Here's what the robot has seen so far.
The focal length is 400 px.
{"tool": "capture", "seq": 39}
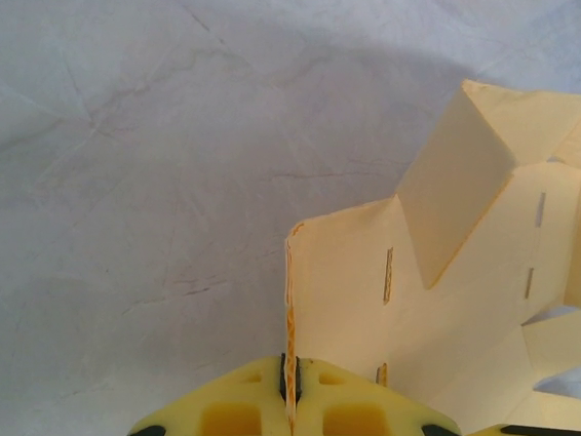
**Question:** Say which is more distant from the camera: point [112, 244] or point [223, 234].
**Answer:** point [223, 234]

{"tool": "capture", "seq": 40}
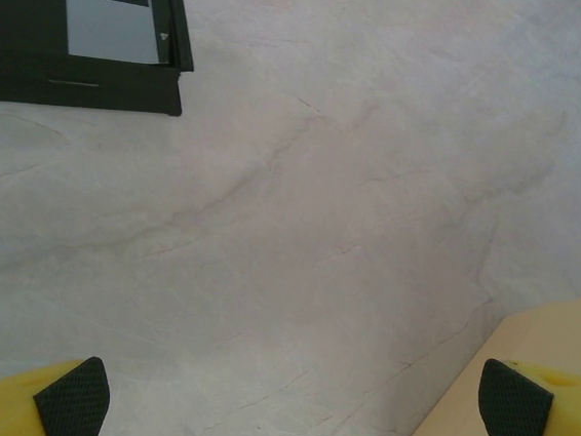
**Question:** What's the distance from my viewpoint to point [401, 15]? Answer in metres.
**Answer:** around 0.401 meters

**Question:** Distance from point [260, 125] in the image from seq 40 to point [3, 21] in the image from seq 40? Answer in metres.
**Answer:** around 0.145 meters

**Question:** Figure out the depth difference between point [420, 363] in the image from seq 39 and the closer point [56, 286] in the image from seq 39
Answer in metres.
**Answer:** around 0.020 meters

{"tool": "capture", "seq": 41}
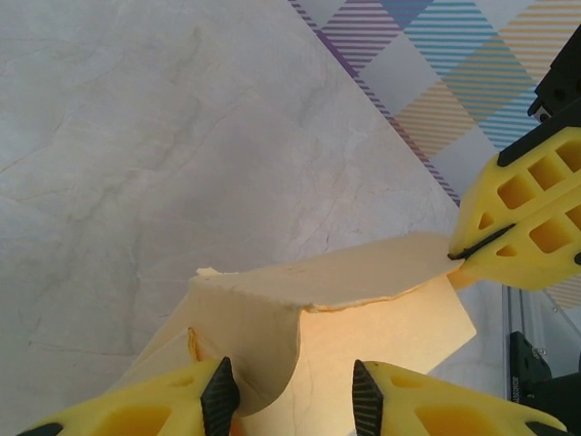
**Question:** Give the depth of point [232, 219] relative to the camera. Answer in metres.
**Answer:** around 0.272 meters

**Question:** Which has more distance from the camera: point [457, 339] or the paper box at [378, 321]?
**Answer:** point [457, 339]

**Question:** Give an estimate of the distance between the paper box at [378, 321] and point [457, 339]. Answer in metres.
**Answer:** around 0.061 meters

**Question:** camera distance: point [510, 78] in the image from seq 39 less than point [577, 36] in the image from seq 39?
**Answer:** yes

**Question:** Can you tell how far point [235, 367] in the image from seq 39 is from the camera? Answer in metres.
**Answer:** around 0.153 meters

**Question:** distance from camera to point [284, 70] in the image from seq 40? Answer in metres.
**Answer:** around 0.303 meters

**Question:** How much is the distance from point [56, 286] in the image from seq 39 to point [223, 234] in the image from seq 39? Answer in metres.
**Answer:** around 0.062 meters

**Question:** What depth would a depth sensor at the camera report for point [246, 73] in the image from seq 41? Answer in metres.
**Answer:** around 0.383 meters

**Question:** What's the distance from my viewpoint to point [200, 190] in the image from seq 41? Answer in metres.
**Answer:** around 0.266 meters

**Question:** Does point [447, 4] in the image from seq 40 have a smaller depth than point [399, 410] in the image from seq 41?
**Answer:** no

